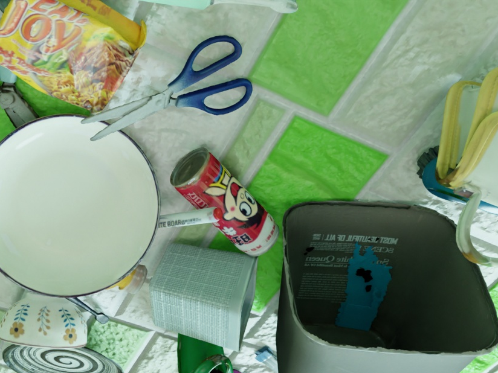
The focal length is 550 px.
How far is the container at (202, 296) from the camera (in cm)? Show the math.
Edges: (151, 278), (251, 307)
Real size ≈ 12.5 cm
Size in the image = √((251 − 151)² + (307 − 278)²) = 104 px
Distance from the camera = focal length × real size ÷ size in the image = 550 × 12.5 ÷ 104 = 66.1 cm
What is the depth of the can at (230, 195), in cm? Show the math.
Edges: (180, 159), (270, 248)
Real size ≈ 14.0 cm
Size in the image = √((270 − 180)² + (248 − 159)²) = 127 px
Distance from the camera = focal length × real size ÷ size in the image = 550 × 14.0 ÷ 127 = 60.6 cm
